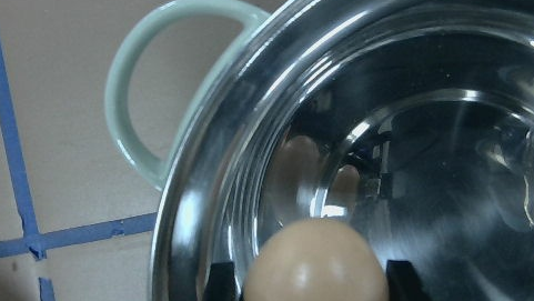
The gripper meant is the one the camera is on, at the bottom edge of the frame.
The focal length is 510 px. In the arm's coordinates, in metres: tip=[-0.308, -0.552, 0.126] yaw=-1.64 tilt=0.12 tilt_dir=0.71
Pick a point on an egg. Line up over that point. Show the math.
Egg: at (316, 296)
Spot straight below the gripper: (309, 293)
Error right in the picture ≈ 0.002 m
Error up in the picture ≈ 0.010 m
Picture right, in the arm's axes = (cos(yaw), sin(yaw)) = (cos(-1.64), sin(-1.64)) = (-0.069, -0.998)
Picture up, in the arm's axes = (-sin(yaw), cos(yaw)) = (0.998, -0.069)
Move = error right × picture right + error up × picture up = 0.002 × (-0.069, -0.998) + 0.010 × (0.998, -0.069) = (0.010, -0.003) m
Goal = tip + move = (-0.308, -0.552) + (0.010, -0.003) = (-0.298, -0.555) m
Distance to move = √(0.010² + (-0.003)²) = 0.010 m
Lined up already (within 0.02 m)? 0.010 < 0.02, so yes
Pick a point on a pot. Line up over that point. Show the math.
Pot: at (427, 101)
Spot straight below the gripper: (309, 293)
Error right in the picture ≈ 0.054 m
Error up in the picture ≈ 0.060 m
Picture right, in the arm's axes = (cos(yaw), sin(yaw)) = (cos(-1.64), sin(-1.64)) = (-0.069, -0.998)
Picture up, in the arm's axes = (-sin(yaw), cos(yaw)) = (0.998, -0.069)
Move = error right × picture right + error up × picture up = 0.054 × (-0.069, -0.998) + 0.060 × (0.998, -0.069) = (0.056, -0.058) m
Goal = tip + move = (-0.308, -0.552) + (0.056, -0.058) = (-0.252, -0.610) m
Distance to move = √(0.056² + (-0.058)²) = 0.081 m
Lined up already (within 0.02 m)? 0.081 ≥ 0.02, so no
